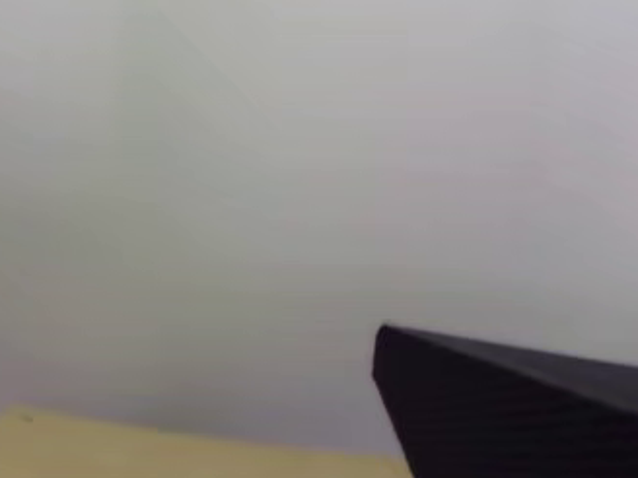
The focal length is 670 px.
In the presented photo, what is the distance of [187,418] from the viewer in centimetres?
64.2

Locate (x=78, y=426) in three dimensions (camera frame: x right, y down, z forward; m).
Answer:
(-0.205, 0.170, 0.550)

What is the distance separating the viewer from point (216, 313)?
2.077 ft

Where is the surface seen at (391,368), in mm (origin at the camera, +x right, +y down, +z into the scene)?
(12, 21, 110)

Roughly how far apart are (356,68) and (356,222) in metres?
0.14

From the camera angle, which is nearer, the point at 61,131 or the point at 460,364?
the point at 460,364

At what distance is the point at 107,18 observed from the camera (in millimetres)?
591

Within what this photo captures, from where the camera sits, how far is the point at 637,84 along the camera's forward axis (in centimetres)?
63.2

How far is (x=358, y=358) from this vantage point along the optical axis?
64.5cm

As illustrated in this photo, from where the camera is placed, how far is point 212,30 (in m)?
0.60

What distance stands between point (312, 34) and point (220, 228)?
20.2 centimetres

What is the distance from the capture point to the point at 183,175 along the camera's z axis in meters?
0.62

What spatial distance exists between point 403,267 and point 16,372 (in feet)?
1.31

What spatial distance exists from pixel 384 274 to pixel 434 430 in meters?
0.54

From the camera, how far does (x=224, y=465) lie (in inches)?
20.55

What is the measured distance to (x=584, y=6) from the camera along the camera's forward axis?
0.62 meters

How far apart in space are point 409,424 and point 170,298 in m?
0.55

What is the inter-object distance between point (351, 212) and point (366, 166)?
0.150ft

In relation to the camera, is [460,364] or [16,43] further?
[16,43]

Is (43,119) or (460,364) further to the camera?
(43,119)

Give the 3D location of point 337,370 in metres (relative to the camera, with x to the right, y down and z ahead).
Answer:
(0.020, 0.127, 0.645)
